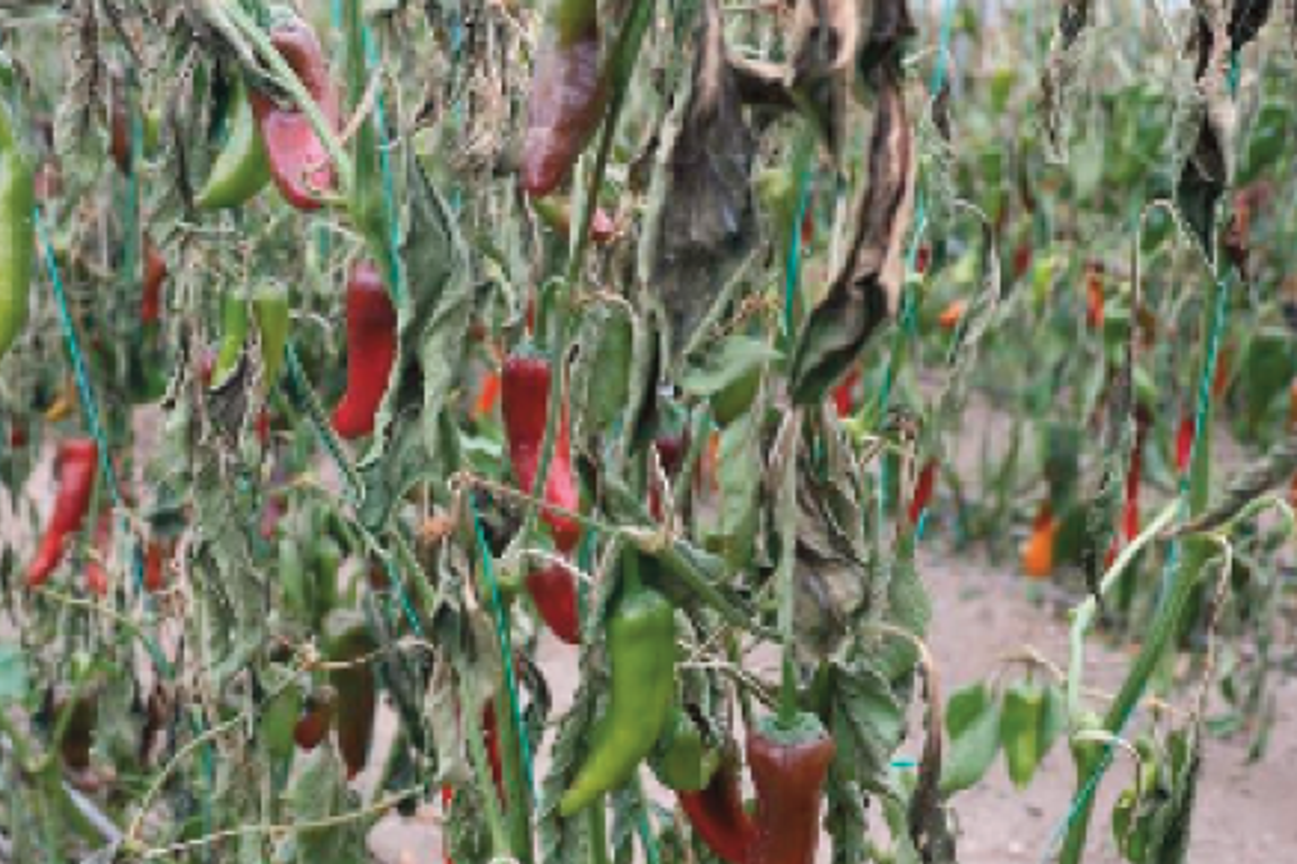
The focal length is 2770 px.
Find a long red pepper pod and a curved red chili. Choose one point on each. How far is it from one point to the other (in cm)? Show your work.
Long red pepper pod: at (292, 126), depth ~ 117.3 cm
Curved red chili: at (532, 443), depth ~ 119.9 cm
Offset in the image plane ~ 16.7 cm
Depth offset = 119.9 - 117.3 = 2.6 cm
Distance = sqrt(offset in the image plane**2 + depth offset**2) = sqrt(16.7**2 + 2.6**2) = 16.9 cm
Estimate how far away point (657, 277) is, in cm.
91.8
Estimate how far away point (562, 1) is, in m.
0.968
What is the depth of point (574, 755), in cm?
111.5
